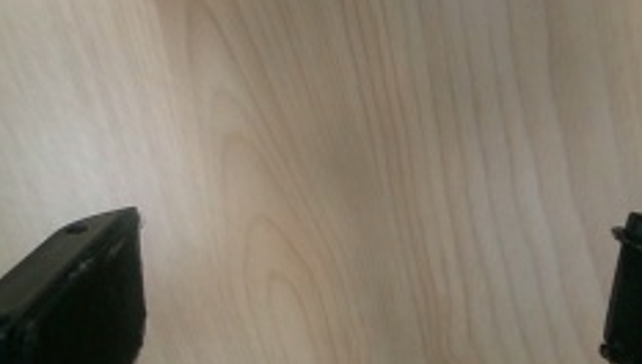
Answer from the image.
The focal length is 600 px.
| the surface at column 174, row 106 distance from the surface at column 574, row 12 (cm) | 14.0 |
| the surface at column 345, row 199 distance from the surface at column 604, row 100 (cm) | 9.9 |
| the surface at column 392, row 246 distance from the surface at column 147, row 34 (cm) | 11.1 |
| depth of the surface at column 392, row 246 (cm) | 21.6 |
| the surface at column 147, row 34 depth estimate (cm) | 19.8 |
